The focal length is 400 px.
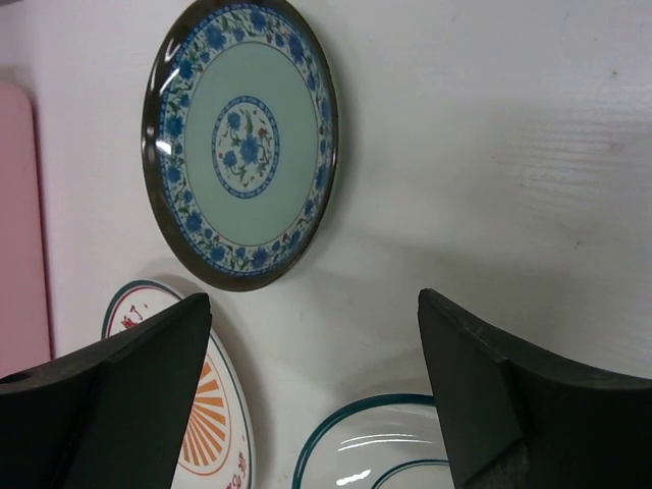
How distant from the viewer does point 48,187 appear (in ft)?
1.29

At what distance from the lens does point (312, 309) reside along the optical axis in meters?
0.21

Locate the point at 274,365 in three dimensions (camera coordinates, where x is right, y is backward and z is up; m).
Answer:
(-0.030, -0.228, -0.067)

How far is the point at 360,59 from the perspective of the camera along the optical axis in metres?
0.17

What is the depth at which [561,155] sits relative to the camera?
13.3 cm

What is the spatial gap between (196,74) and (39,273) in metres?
0.33

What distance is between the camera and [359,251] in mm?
185

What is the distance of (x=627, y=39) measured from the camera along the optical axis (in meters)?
0.12

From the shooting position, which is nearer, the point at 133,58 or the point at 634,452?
the point at 634,452

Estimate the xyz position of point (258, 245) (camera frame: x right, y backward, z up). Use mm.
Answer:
(-38, -221, 1)

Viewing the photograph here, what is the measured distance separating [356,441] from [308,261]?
90 millimetres

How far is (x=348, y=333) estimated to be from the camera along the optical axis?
0.19 meters

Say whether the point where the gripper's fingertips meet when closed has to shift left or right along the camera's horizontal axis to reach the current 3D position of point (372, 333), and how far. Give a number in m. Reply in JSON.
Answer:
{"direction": "right", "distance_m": 0.026}

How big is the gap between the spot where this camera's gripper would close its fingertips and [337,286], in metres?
0.05

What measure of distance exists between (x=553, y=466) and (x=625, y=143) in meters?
0.11

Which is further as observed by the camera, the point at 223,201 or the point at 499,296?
the point at 223,201

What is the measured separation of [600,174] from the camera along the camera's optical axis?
12.8 centimetres

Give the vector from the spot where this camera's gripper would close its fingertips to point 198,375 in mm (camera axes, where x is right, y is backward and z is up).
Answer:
(-38, 16, -23)

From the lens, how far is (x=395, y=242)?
0.17 m

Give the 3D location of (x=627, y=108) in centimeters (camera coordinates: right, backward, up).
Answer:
(9.1, -12.2, 4.2)

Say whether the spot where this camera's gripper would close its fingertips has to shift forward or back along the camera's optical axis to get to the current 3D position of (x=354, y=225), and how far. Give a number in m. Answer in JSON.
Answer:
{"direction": "forward", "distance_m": 0.036}

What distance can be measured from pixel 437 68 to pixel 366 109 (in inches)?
1.34

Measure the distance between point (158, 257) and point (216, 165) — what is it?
0.10m

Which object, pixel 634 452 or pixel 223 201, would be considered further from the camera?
pixel 223 201

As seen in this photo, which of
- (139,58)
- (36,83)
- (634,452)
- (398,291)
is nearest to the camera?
(634,452)

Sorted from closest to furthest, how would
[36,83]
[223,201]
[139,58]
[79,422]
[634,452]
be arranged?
1. [634,452]
2. [79,422]
3. [223,201]
4. [139,58]
5. [36,83]

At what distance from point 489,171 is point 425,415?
0.10 meters
